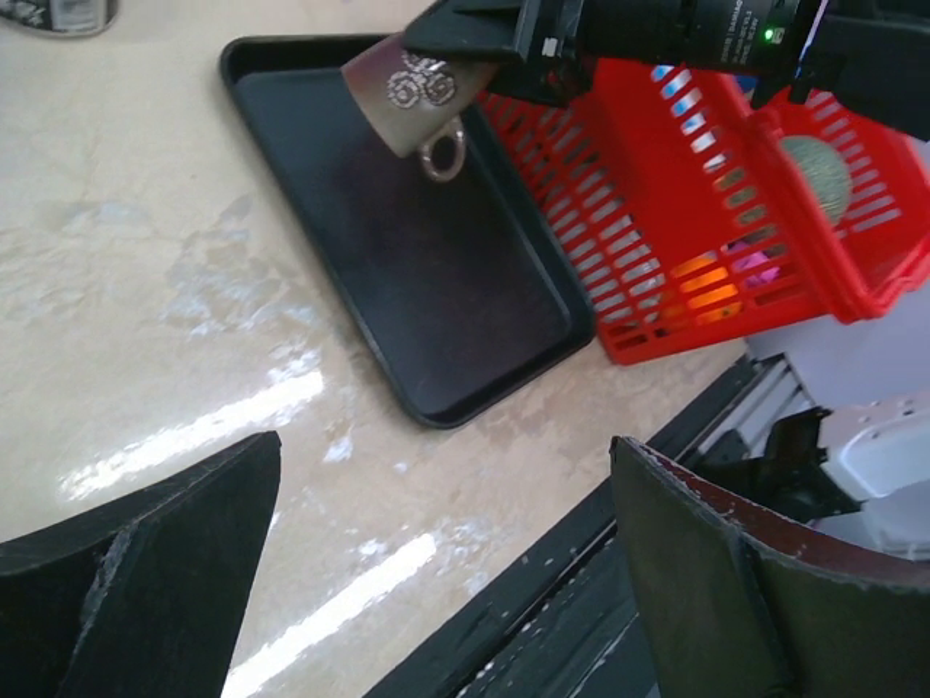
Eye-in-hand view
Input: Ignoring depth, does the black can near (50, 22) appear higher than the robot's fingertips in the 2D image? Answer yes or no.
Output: Yes.
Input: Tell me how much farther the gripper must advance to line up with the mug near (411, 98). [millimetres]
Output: Approx. 265 mm.
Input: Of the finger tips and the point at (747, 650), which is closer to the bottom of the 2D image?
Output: The point at (747, 650) is closer to the bottom edge than the finger tips.
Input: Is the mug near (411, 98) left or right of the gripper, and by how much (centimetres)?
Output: Approximately 3 cm left.
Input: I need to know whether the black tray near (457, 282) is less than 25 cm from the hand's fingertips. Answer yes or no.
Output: No
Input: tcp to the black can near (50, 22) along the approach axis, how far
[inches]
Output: 13 in from the fingertips.
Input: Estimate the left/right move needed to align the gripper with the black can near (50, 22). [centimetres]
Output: Probably 26 cm left.
